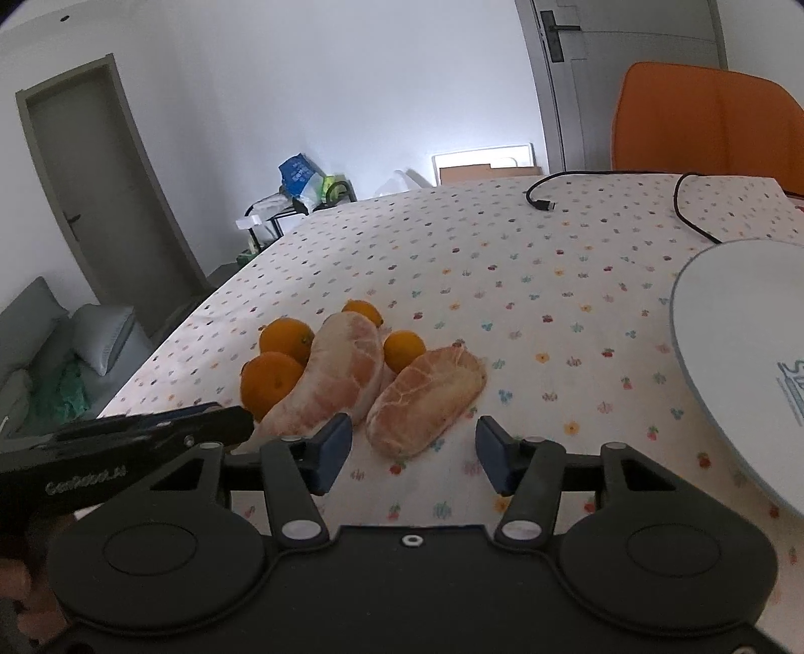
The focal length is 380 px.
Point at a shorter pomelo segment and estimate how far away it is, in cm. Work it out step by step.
Pixel: (425, 400)
Edges: (397, 376), (450, 426)
Size in pixels = √((450 − 397)² + (426 − 376)²) = 73 px
Physical size ≈ 3.5 cm
Distance = focal length × physical size ÷ size in pixels = 380 × 3.5 ÷ 73 = 18.2 cm
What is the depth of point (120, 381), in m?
1.183
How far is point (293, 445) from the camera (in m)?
0.094
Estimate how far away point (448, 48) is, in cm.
124.7
